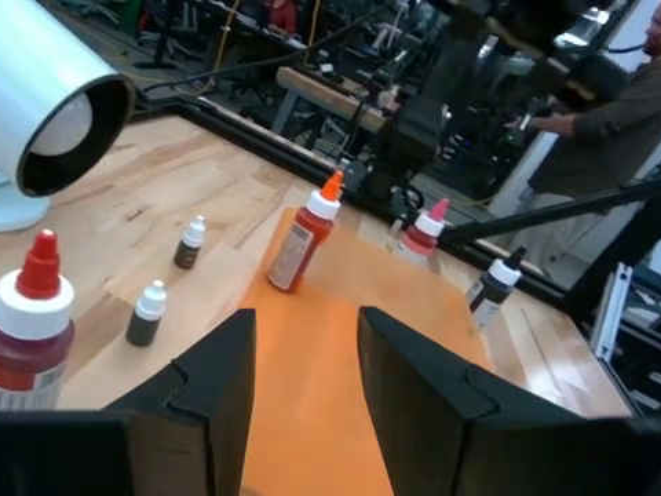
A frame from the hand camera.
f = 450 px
If the red bottle at (26, 328) and the orange-tipped bottle at (314, 219) were lined up directly in front of the lens without changing how far each is from it, which would be at least partly hidden, the red bottle at (26, 328) or the orange-tipped bottle at (314, 219)? the orange-tipped bottle
If a photographer sorted just the red bottle at (26, 328) and the orange-tipped bottle at (314, 219) into near and far layers, would the orange-tipped bottle at (314, 219) go in the foreground or the background? the background
Tearing strips off a print of this image starting at its bottom, which of the red bottle at (26, 328) or the orange-tipped bottle at (314, 219) is torn away first? the red bottle
In the camera image, which one lacks the other on its left side: the orange-tipped bottle at (314, 219) or the red bottle at (26, 328)? the red bottle
To bring the orange-tipped bottle at (314, 219) horizontally closer to the red bottle at (26, 328), is moving it rightward in the image the wrong way? yes
